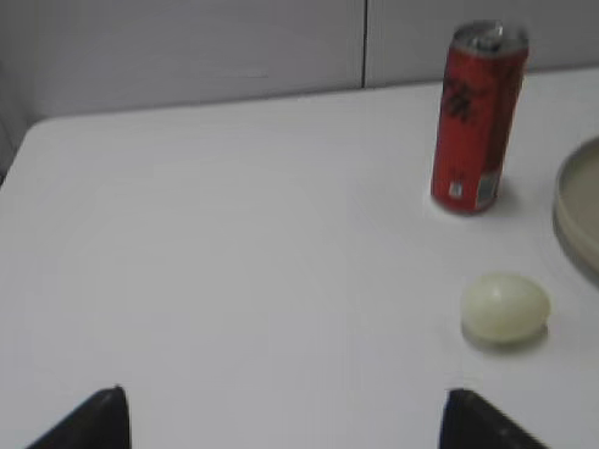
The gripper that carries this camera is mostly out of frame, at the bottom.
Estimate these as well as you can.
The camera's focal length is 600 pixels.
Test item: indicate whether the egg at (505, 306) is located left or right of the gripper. Right
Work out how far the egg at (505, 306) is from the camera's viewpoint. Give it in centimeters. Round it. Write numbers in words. Forty centimetres
